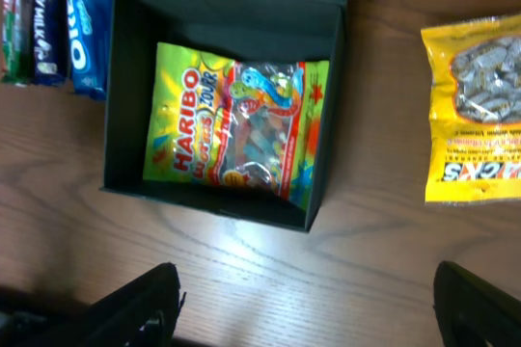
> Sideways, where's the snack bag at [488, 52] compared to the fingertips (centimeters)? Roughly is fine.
16 centimeters right.
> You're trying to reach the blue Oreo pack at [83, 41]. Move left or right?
Left.
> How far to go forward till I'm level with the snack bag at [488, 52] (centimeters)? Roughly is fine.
21 centimeters.
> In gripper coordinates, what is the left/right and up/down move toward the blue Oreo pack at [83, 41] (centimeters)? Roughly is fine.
22 centimeters left; 6 centimeters up.
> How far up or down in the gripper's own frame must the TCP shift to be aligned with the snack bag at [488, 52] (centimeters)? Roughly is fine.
5 centimeters up.
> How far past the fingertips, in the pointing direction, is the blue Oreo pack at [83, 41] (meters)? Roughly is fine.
0.27 meters.
